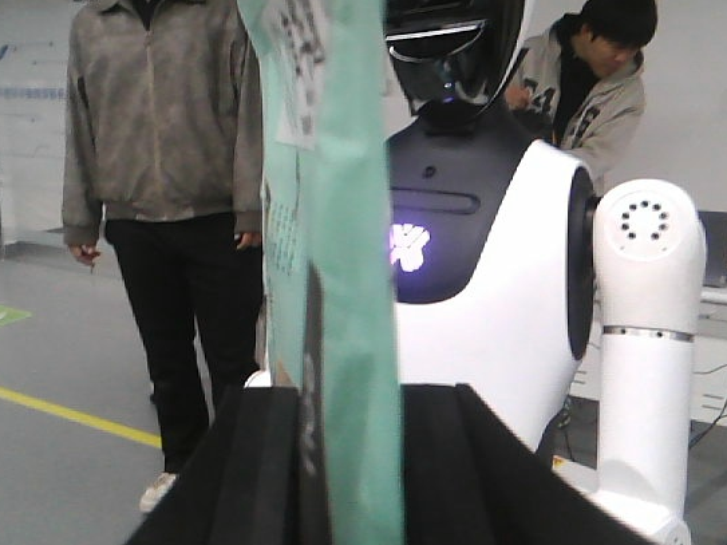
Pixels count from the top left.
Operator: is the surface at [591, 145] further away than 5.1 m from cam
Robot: No.
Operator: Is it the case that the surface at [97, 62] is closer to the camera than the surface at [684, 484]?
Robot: No.
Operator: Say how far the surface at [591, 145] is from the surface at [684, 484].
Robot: Around 1.83 m.
